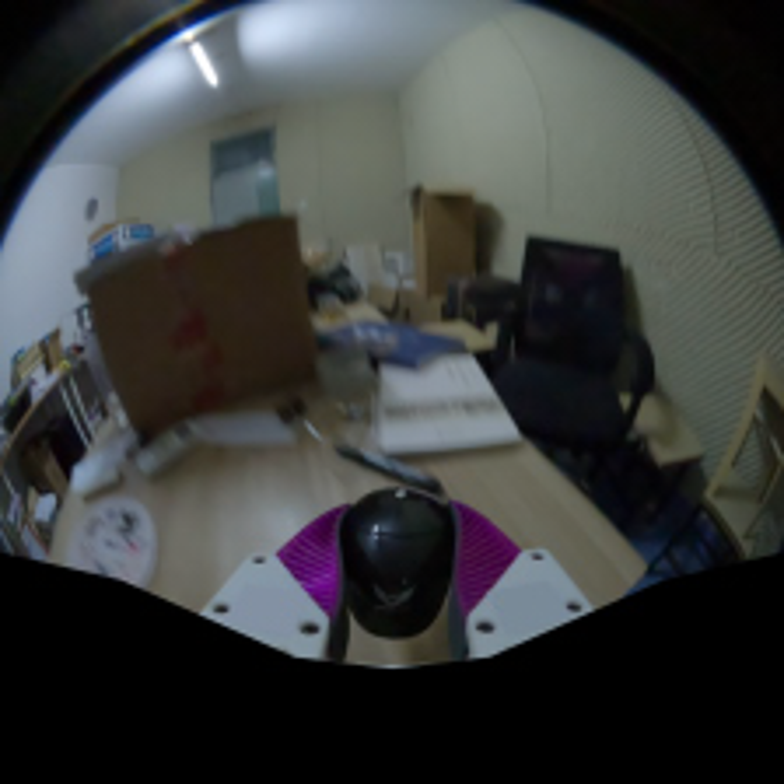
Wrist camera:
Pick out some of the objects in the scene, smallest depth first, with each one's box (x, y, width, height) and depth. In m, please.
white book: [374, 354, 148, 101], 0.434 m
cardboard box: [77, 217, 238, 221], 0.439 m
clear glass cup: [318, 346, 60, 74], 0.496 m
blue folder: [318, 322, 148, 46], 0.620 m
black office chair: [494, 238, 160, 245], 1.126 m
black office chair: [441, 273, 81, 101], 1.658 m
cardboard box: [413, 189, 63, 109], 1.827 m
cardboard box: [399, 290, 45, 36], 2.356 m

